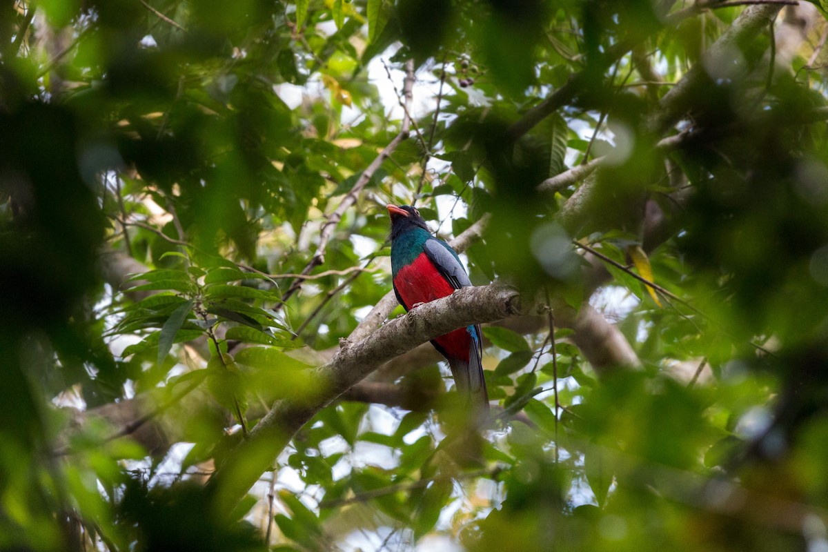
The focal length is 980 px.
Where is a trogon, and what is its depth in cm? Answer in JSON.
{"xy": [432, 283], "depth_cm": 127.7}
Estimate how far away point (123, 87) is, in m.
0.521
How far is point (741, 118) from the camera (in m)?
0.538
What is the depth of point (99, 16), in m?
0.526
